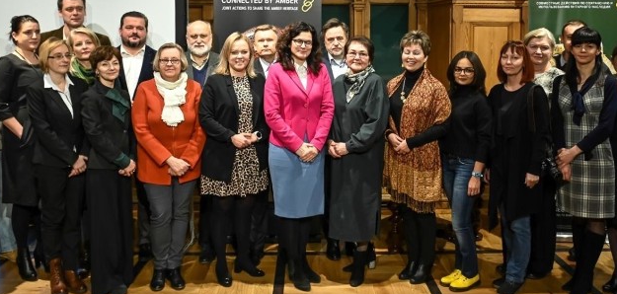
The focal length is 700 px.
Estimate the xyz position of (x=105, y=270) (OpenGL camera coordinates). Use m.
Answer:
(-1.03, -0.63, -3.54)

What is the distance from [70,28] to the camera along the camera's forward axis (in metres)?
4.16

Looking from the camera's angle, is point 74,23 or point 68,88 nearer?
point 68,88

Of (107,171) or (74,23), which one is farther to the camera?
(74,23)

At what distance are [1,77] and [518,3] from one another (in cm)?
511

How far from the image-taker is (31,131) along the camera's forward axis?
3565 mm

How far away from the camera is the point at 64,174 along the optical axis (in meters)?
3.47

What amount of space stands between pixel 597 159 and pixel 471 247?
78 cm

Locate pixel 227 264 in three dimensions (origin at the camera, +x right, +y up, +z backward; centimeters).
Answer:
(-46, -67, -399)

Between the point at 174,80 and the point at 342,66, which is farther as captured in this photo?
the point at 342,66

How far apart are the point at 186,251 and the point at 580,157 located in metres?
2.42

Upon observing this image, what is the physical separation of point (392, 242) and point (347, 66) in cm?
119

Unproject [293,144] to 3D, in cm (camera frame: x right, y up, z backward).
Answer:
(-7, 1, -346)

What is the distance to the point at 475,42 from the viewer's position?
23.2ft

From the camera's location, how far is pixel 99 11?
4.85m

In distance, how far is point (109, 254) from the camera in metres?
3.53

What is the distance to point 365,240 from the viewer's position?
3623 millimetres

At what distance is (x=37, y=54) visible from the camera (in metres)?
3.94

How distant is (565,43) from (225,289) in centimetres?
250

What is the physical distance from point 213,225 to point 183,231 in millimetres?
162

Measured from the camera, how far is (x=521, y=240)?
3.48 m
